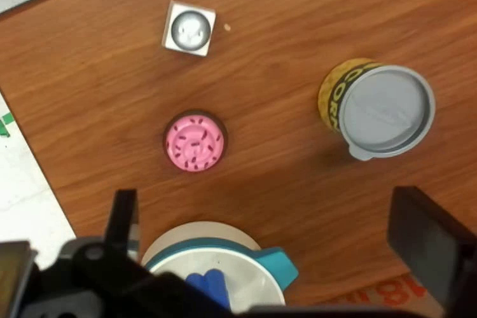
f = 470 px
Tell me the width of the cupcake seen at column 195, row 142 in the real world. Tell me briefly. -> The cupcake seen at column 195, row 142 is roughly 48 mm across.
